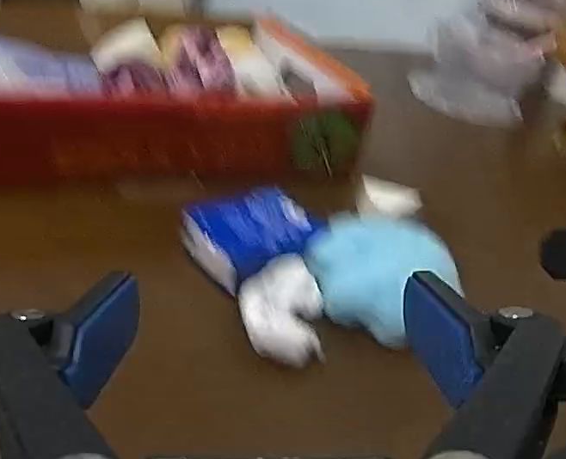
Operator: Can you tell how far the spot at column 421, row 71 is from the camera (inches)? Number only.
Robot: 32.4
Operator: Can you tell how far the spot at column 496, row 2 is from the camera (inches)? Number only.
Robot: 31.9
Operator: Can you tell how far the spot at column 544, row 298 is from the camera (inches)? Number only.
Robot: 15.9
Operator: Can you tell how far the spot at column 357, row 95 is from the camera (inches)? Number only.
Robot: 18.3
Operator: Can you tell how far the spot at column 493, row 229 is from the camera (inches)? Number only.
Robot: 18.8
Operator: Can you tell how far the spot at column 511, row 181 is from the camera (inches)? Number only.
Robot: 22.3
